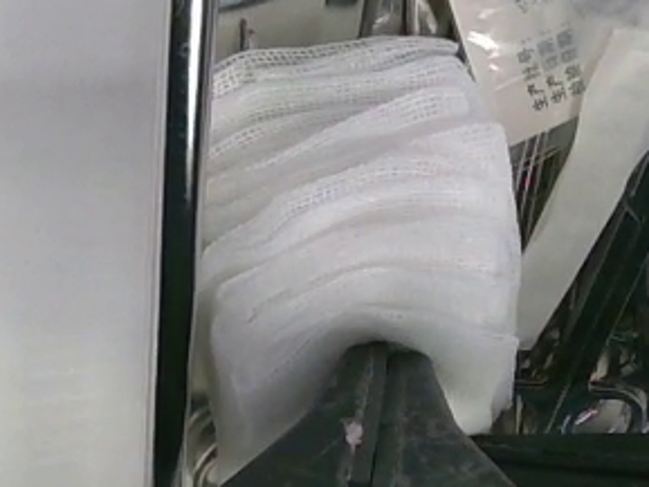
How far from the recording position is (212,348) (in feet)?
0.429

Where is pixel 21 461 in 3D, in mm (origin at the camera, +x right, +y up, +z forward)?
(-56, -41, 170)

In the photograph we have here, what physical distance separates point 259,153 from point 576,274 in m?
0.072

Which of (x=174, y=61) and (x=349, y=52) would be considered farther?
(x=349, y=52)

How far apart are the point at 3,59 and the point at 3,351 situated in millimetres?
52

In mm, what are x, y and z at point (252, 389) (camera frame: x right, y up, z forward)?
(-10, -22, 131)

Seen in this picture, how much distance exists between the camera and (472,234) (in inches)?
5.27

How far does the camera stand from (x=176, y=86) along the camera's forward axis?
101 millimetres

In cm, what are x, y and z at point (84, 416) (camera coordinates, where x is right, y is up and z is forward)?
(-4.4, -3.2, 16.9)

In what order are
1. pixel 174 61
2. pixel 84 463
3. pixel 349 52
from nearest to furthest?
pixel 174 61 → pixel 349 52 → pixel 84 463

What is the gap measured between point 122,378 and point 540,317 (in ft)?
0.268

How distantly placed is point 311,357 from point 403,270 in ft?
0.062

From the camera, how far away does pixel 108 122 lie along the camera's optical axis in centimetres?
14.2

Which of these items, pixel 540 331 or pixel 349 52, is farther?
pixel 540 331

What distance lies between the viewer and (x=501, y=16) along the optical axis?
136 mm

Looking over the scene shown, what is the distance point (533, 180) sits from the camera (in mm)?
156

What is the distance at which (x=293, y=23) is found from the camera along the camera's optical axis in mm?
140

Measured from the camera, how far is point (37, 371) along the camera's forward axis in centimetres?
16.1

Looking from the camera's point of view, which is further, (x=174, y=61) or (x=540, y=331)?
(x=540, y=331)

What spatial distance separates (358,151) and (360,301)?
23mm

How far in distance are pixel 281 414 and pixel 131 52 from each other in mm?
59

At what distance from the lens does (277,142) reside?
0.135 metres

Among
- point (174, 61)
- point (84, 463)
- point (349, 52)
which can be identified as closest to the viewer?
point (174, 61)
